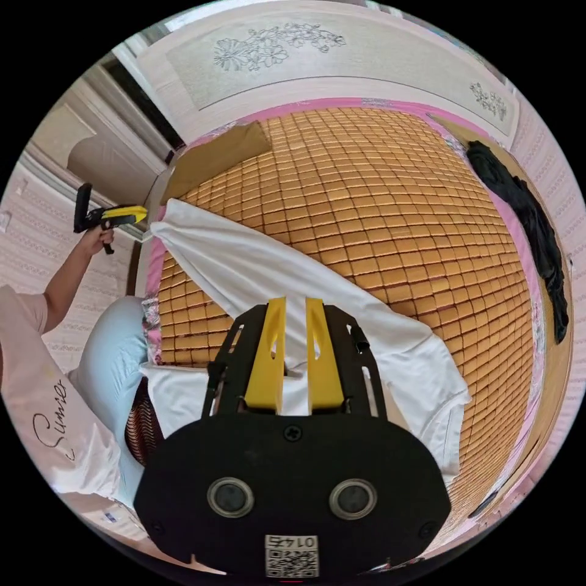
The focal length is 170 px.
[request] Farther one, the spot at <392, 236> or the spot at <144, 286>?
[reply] I'd go with the spot at <144, 286>.
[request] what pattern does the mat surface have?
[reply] grid of small tan tiles
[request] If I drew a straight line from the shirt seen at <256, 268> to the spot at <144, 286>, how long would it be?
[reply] They're about 40.3 cm apart.
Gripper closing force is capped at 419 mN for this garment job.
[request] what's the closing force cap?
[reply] 419 mN
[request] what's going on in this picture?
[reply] A fisheye view of a person beside a bed holding a black and yellow gripper at a white garment, with a second gripper in the foreground.
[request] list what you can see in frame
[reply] A bed with a tiled mat, a white garment, a black garment, a person holding a gripper, and another black and yellow gripper up front.
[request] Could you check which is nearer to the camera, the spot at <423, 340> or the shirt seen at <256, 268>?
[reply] the spot at <423, 340>
